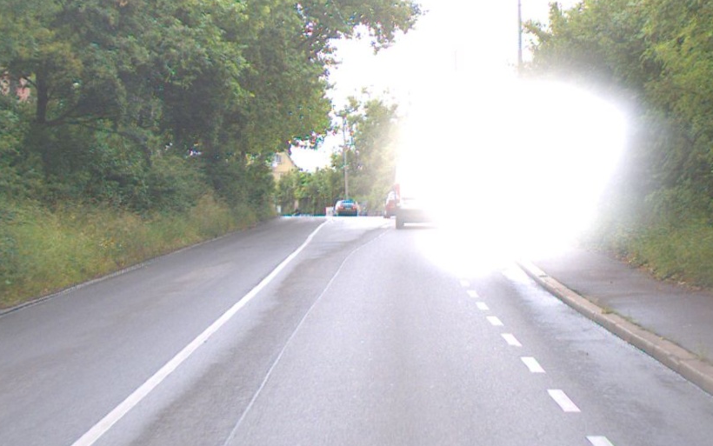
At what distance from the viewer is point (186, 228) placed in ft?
134

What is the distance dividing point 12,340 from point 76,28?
1891cm

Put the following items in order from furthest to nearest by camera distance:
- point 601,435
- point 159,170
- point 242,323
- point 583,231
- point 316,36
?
1. point 316,36
2. point 159,170
3. point 583,231
4. point 242,323
5. point 601,435

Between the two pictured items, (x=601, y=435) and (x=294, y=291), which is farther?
(x=294, y=291)

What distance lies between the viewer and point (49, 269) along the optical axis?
2357cm

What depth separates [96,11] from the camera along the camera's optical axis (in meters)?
29.7

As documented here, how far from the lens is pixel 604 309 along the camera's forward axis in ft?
52.3

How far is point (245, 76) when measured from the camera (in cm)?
4825

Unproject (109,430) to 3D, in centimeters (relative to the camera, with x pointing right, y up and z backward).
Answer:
(-159, -127, -919)

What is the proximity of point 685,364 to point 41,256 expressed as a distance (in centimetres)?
1477

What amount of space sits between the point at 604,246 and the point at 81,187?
12.6 meters

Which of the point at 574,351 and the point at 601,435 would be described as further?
the point at 574,351

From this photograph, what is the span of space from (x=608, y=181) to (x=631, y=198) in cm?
445

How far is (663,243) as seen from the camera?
21545 mm

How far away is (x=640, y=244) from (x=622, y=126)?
4103mm

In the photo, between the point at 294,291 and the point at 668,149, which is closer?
the point at 294,291

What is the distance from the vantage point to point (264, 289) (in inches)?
822

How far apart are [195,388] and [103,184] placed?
26.3 meters

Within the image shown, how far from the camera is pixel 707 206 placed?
78.5ft

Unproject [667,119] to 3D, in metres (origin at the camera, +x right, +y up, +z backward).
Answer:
(5.40, 1.72, -24.14)

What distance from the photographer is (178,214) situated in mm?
41253

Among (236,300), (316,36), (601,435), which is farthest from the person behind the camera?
(316,36)

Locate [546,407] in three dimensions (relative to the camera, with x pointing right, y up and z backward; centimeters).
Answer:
(133, -123, -982)
